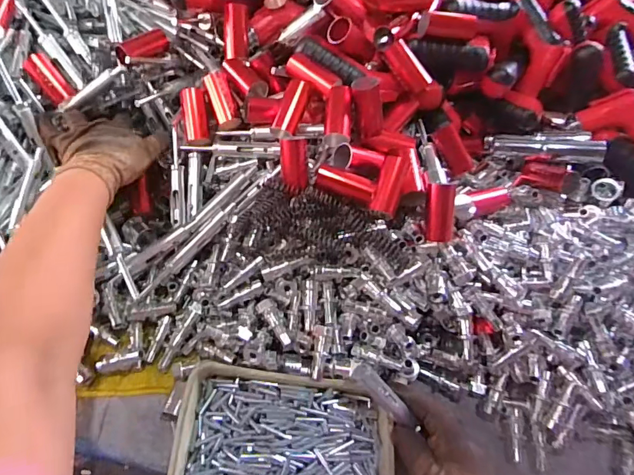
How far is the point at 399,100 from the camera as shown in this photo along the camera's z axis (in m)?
0.566

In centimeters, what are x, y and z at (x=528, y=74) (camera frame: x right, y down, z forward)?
(28.5, -22.1, 62.9)

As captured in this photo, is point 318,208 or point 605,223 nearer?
point 318,208

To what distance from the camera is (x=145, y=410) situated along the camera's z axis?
17.78 inches

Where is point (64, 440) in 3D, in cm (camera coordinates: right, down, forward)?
(-17.4, 14.0, 29.7)

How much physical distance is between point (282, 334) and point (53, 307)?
0.215 meters

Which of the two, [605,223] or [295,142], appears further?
[605,223]

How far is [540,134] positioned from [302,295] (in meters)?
0.395

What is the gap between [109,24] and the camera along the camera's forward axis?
0.556 metres

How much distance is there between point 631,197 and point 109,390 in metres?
0.688

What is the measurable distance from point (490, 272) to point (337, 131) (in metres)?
0.221

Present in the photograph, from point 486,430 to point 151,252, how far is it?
40.5 centimetres

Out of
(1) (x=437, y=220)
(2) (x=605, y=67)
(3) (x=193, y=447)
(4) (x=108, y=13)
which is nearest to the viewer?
(3) (x=193, y=447)

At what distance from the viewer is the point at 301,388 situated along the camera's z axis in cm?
45.7

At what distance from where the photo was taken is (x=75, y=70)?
0.535 meters

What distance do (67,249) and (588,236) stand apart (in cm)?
55.6

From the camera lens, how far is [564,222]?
0.558 metres

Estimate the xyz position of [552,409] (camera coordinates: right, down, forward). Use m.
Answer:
(0.237, 0.174, 0.473)

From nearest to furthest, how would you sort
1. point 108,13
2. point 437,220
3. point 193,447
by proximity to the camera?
1. point 193,447
2. point 437,220
3. point 108,13

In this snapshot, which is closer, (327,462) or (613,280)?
(327,462)

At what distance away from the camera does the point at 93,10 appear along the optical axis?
547 millimetres

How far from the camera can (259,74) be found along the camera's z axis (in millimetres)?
551

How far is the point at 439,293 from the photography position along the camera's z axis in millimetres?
466
